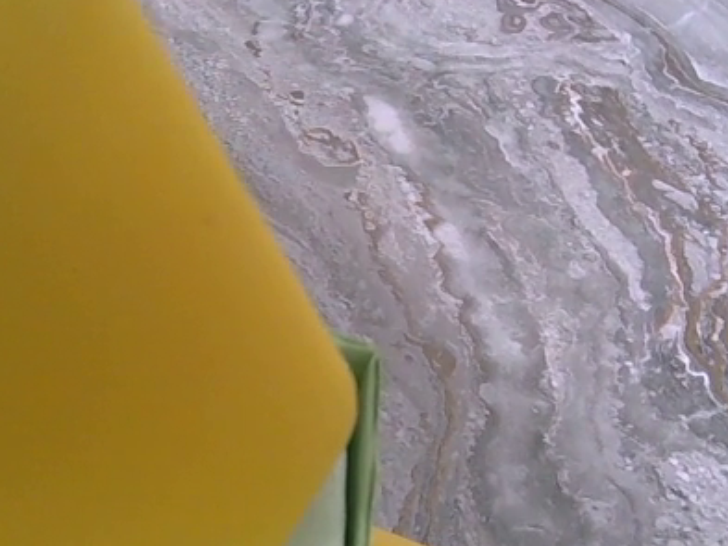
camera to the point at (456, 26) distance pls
approximately 12.1 inches
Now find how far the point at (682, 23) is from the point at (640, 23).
approximately 0.8 inches
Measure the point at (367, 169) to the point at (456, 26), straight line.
approximately 4.2 inches
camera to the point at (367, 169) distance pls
approximately 9.2 inches
